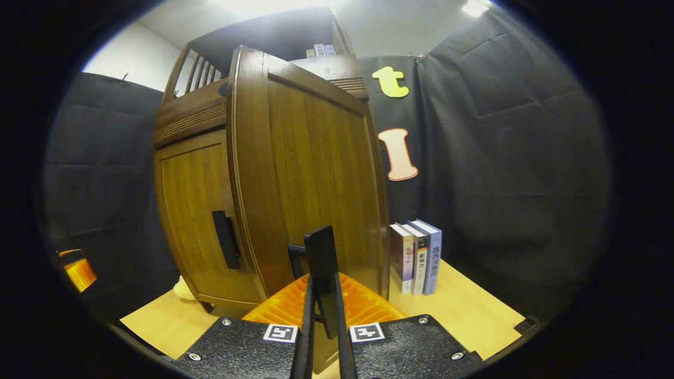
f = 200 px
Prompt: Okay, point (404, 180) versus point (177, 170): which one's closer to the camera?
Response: point (177, 170)

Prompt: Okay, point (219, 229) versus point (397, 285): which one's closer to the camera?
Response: point (219, 229)

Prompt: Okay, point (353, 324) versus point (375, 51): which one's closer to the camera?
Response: point (353, 324)

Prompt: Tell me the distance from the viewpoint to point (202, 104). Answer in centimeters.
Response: 31.7

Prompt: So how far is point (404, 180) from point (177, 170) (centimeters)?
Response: 108.5

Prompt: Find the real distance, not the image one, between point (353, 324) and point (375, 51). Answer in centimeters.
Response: 160.1

